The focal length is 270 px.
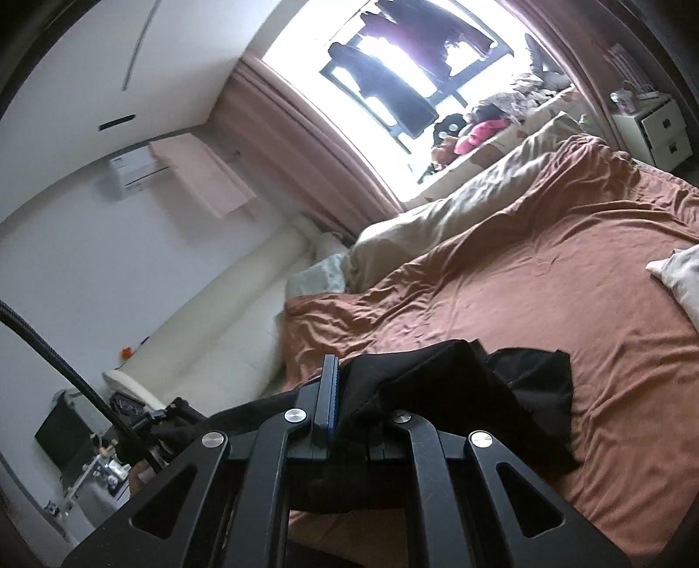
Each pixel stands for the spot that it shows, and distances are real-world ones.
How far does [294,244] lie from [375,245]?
0.826 meters

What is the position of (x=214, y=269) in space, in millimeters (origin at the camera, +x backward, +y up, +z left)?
(-1592, 170, 824)

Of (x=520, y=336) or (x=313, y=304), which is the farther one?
(x=313, y=304)

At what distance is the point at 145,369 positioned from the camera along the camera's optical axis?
3.409 feet

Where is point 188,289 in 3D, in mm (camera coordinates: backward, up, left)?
(-1427, 42, 922)

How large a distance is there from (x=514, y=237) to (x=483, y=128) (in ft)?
3.587

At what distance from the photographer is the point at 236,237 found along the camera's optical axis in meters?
1.788

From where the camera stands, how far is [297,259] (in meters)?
1.919

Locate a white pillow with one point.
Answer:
[681,275]

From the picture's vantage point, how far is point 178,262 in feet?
4.708

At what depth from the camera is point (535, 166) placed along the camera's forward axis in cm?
73.4

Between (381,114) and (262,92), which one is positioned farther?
(381,114)

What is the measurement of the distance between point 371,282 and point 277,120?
1.342 metres

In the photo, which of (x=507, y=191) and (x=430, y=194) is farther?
(x=430, y=194)

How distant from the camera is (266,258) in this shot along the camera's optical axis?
69.25 inches

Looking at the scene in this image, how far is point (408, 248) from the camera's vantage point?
48.37 inches

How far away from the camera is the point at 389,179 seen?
5.938 ft

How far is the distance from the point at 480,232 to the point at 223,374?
49.55 inches

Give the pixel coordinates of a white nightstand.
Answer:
(655, 126)
